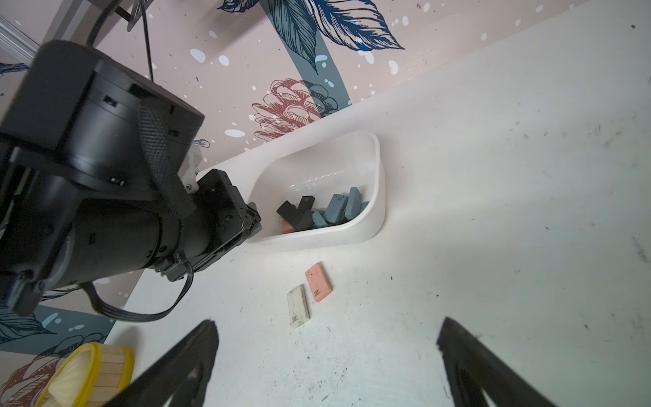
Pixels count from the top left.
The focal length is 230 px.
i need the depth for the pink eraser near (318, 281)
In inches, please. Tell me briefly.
12.3 inches from the camera.
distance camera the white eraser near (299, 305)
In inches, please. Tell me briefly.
Roughly 12.1 inches from the viewpoint.
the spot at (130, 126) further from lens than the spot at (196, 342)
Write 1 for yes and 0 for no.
1
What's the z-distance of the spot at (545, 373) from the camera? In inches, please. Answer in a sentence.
Its depth is about 7.0 inches.
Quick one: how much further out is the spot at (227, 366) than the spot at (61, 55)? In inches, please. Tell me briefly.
8.8 inches.
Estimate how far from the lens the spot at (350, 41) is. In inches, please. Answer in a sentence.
It's about 18.8 inches away.
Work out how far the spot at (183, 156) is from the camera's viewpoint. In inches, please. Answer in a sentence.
I'd estimate 5.6 inches.
